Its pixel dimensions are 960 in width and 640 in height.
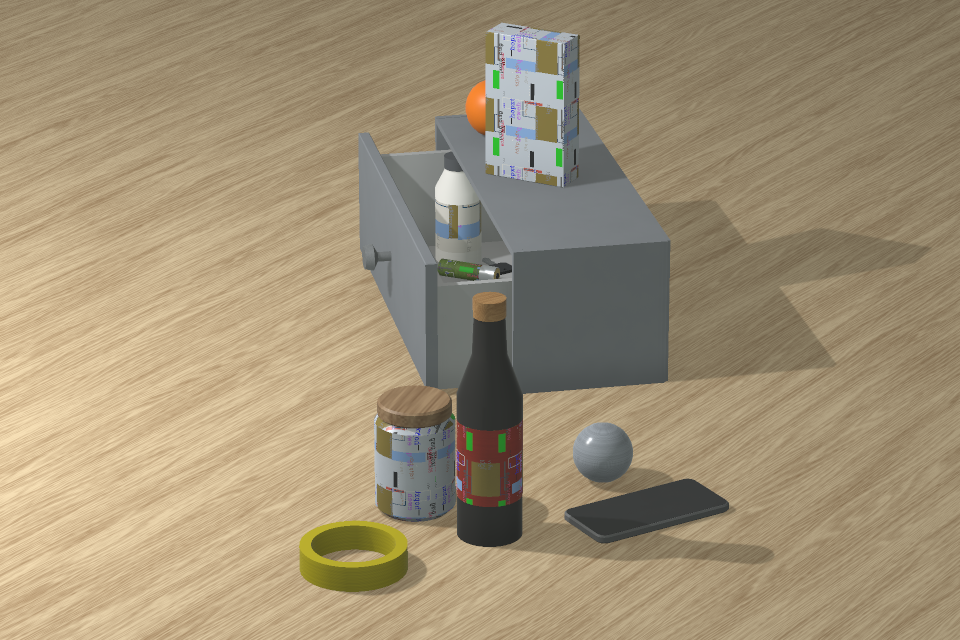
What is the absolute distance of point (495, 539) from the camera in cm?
340.7

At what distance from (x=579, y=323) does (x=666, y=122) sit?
2.704 ft

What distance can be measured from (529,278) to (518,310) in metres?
0.035

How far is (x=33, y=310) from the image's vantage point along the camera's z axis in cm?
394.4

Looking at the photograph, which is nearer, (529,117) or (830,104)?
(529,117)

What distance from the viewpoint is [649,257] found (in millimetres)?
3708

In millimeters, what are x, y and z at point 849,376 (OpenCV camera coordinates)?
(371, 57, 3776)

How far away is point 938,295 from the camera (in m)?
3.979

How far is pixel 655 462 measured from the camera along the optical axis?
358.2 cm

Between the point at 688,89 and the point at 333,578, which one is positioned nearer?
the point at 333,578

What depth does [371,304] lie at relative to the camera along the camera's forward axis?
155.82 inches

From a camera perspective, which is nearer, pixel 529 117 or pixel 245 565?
pixel 245 565

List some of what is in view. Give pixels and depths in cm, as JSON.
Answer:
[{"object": "ball", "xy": [602, 452], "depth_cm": 350.6}, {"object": "bottle", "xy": [489, 434], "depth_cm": 336.8}]

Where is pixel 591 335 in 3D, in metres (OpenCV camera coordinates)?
(0.110, 0.015, 3.727)

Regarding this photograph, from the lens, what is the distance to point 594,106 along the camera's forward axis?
179.27 inches

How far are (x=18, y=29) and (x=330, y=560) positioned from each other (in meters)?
1.686

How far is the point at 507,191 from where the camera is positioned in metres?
3.839

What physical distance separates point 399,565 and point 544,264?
18.16 inches
